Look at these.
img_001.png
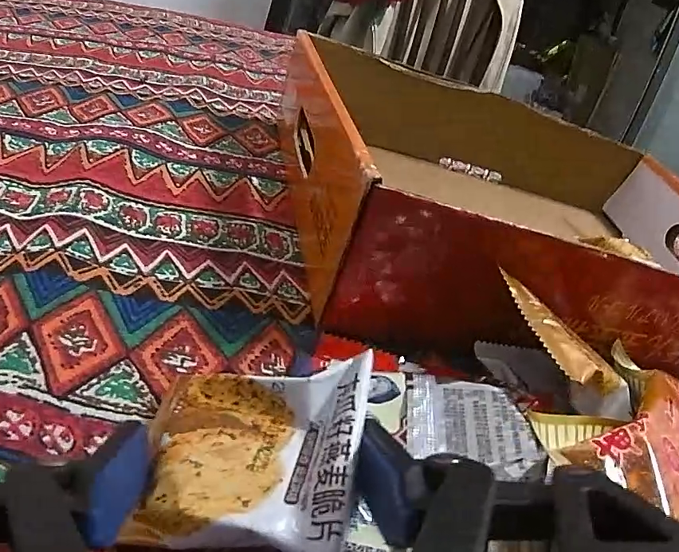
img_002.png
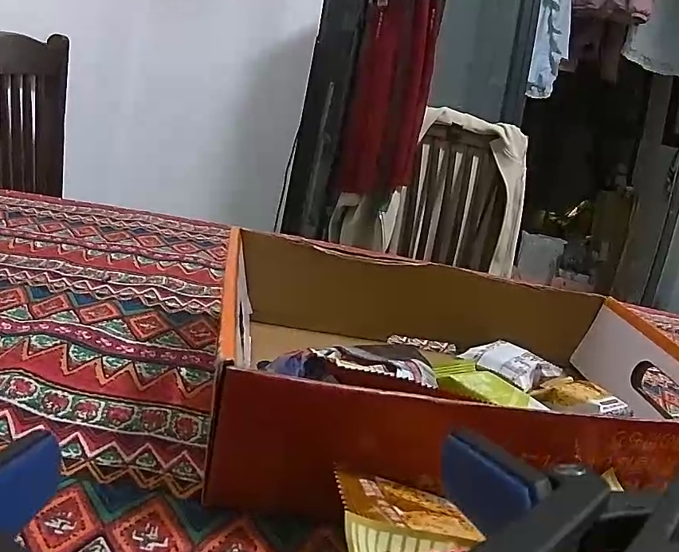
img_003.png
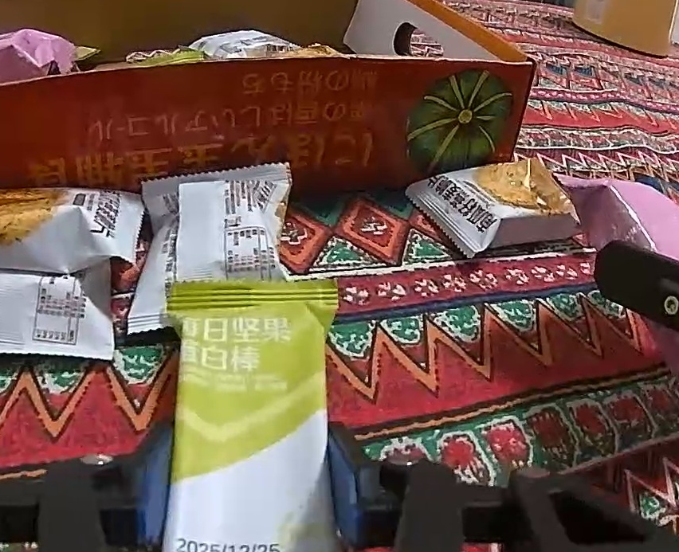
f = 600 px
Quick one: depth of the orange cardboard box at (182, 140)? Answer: 23.9 centimeters
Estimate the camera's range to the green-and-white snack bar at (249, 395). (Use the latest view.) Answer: 15.2 centimeters
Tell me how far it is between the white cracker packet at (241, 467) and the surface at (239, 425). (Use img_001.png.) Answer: 1.4 centimeters
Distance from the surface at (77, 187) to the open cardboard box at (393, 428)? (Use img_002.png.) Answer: 143.2 centimeters
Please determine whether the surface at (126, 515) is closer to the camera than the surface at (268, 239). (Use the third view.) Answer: yep
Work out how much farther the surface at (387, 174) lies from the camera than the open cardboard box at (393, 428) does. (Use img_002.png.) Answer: 139.7 centimeters
